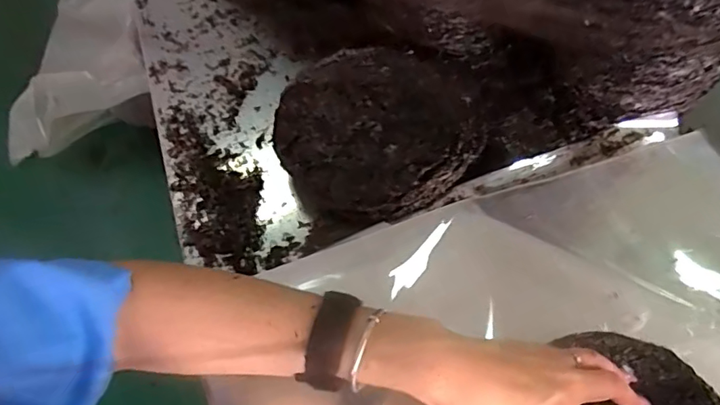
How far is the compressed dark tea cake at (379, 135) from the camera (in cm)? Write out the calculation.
Edge pixels: (272, 135), (486, 135)
Real size ≈ 23.8 cm
Size in the image = 486 - 272 = 214 px
Focal length ≈ 520 px
Distance from the camera = focal length × real size / size in the image = 520 × 23.8 / 214 = 57.8 cm
